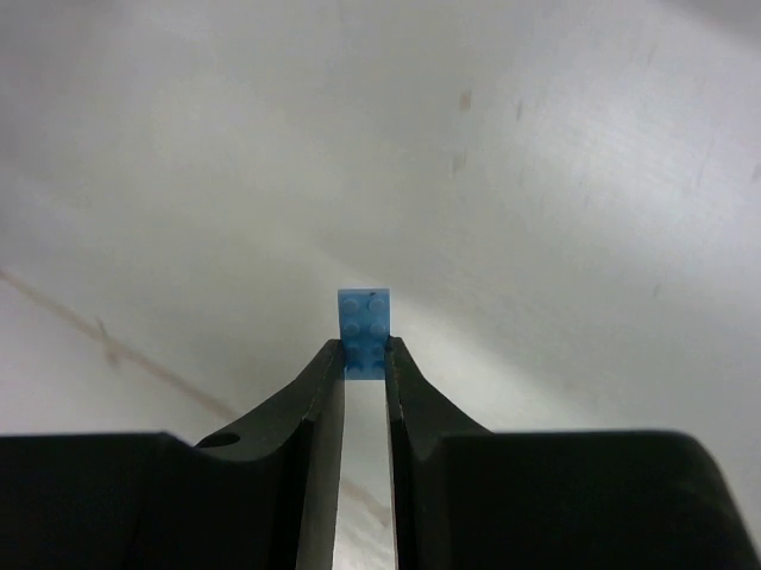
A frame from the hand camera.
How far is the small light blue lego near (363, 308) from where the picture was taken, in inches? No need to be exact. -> roughly 6 inches
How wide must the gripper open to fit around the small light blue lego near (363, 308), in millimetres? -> roughly 15 millimetres
